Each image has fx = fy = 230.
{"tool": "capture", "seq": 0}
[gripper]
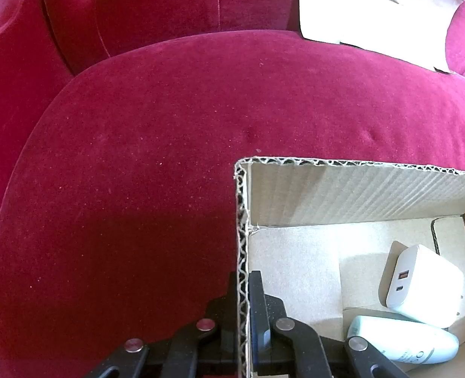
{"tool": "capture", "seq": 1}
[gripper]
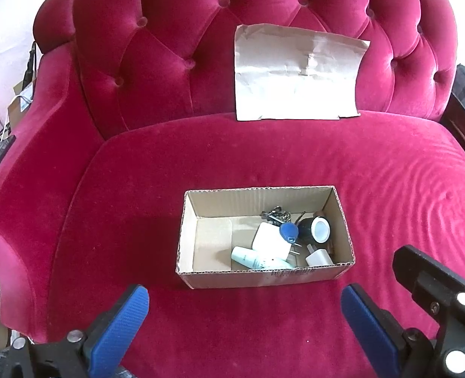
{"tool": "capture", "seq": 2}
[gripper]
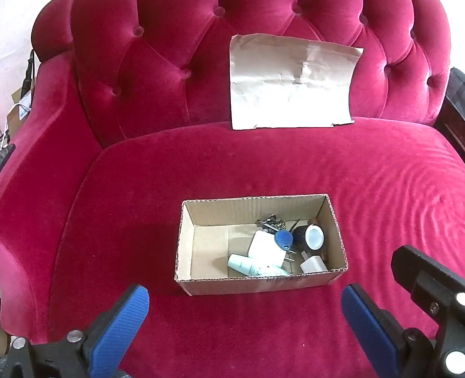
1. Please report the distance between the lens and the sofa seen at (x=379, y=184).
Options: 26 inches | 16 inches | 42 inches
16 inches
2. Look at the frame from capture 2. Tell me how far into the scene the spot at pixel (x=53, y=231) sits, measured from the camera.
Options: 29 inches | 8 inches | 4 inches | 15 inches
15 inches
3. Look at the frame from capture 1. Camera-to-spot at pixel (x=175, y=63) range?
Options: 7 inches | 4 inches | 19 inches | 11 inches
19 inches
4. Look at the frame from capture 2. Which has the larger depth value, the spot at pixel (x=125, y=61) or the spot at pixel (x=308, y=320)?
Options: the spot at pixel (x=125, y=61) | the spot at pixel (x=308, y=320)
the spot at pixel (x=125, y=61)
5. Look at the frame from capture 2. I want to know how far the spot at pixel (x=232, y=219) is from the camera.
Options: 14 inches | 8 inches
14 inches
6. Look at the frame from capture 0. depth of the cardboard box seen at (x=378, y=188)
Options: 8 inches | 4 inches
4 inches
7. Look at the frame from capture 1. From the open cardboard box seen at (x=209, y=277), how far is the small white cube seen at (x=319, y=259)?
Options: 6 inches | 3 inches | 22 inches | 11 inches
6 inches
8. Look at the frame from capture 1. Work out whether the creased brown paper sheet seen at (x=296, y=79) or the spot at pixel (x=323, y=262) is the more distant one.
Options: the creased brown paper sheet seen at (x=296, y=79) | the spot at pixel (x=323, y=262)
the creased brown paper sheet seen at (x=296, y=79)
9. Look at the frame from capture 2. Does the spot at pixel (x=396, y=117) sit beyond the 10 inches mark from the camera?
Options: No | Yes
Yes
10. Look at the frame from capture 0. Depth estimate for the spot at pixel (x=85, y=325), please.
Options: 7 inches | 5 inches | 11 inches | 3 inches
5 inches
